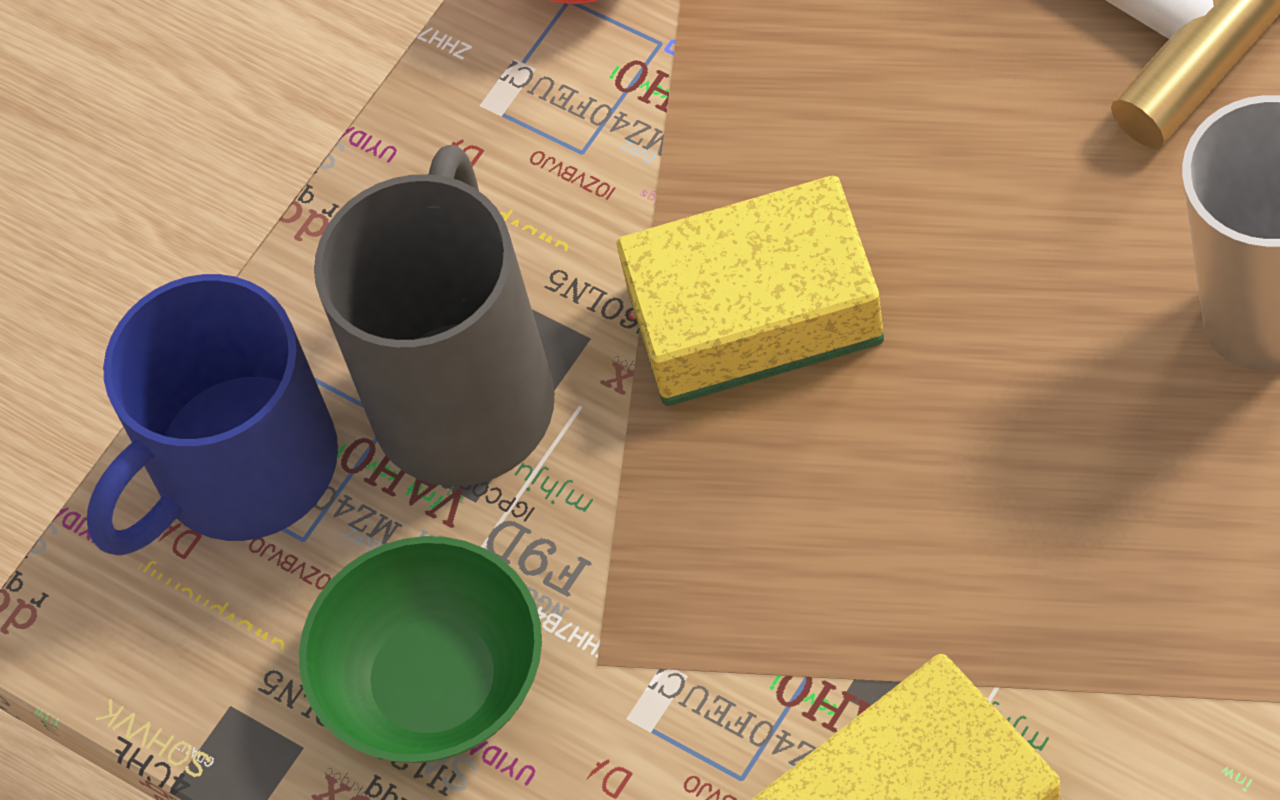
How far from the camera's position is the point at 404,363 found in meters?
1.31

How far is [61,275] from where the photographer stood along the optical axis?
2365 mm

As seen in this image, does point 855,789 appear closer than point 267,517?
Yes

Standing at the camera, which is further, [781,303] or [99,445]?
[99,445]

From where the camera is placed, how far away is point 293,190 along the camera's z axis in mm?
2375

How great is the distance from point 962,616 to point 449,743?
20.3 centimetres

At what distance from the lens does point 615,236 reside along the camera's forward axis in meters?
1.45

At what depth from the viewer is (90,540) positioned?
141.2 cm

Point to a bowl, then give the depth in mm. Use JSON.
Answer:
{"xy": [420, 649], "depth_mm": 1367}

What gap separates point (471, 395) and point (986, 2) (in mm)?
302

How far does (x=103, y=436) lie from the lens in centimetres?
230.2

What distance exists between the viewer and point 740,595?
136.6cm

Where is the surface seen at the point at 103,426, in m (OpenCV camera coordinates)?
(-0.352, 0.017, 2.306)

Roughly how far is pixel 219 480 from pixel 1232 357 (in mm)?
399

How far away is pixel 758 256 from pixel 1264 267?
0.21 m

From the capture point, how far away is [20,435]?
2.31m

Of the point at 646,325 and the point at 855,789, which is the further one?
the point at 646,325

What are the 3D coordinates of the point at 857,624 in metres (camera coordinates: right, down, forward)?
(0.084, 0.087, 1.354)
